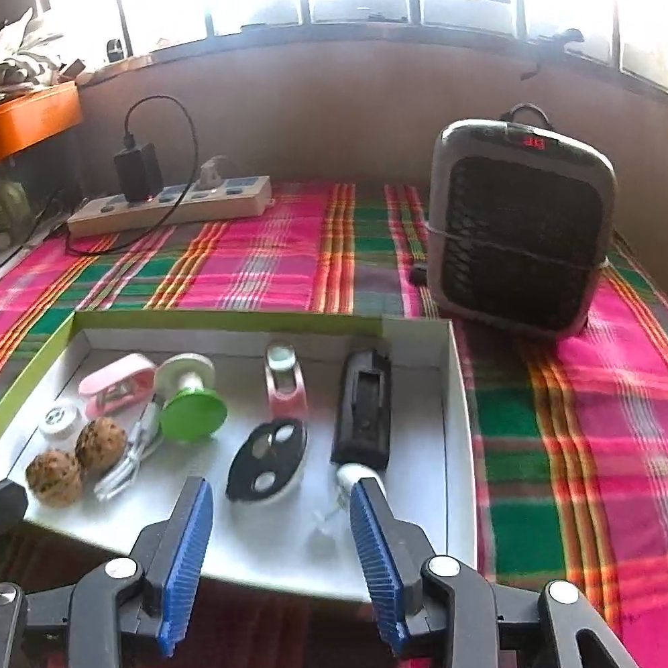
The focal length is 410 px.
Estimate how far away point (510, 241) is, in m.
0.20
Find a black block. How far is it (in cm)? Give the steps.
Position in the image: (365, 411)
Endpoints: (338, 405), (390, 412)
Apparent size = sqrt((390 - 338)**2 + (412 - 405)**2) = 52 px
Actual size ~ 2.5 cm
Distance = focal length * actual size / apparent size = 410 * 2.5 / 52 = 19.7 cm
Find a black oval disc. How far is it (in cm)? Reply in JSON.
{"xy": [267, 459], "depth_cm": 17.7}
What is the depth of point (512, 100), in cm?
35.8
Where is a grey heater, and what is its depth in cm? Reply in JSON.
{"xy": [514, 230], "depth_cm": 19.6}
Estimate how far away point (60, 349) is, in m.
0.25
